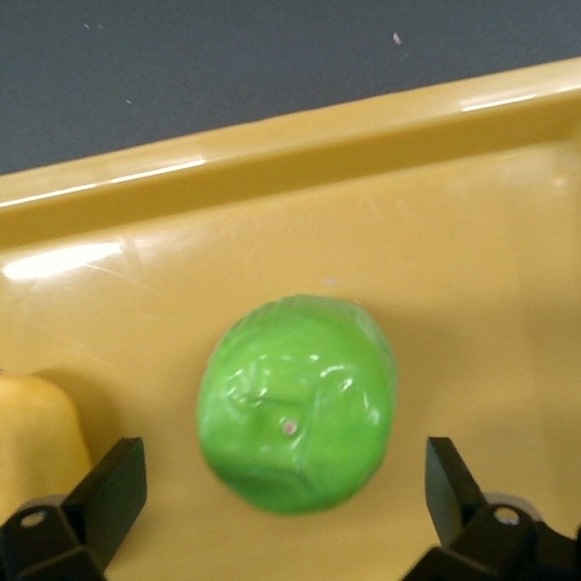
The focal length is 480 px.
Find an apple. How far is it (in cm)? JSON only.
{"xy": [298, 403], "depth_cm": 14.5}
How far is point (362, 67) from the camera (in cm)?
20.8
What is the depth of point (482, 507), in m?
0.11
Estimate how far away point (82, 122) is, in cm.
21.3
